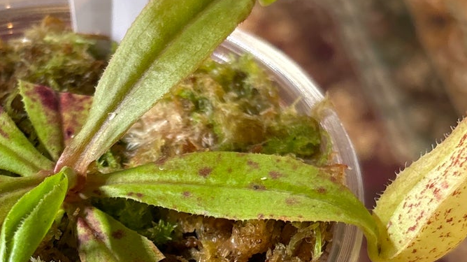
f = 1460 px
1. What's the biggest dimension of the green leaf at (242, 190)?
0.05 meters
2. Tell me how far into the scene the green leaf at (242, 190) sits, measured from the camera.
0.25 meters
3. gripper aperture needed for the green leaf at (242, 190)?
0.01 meters
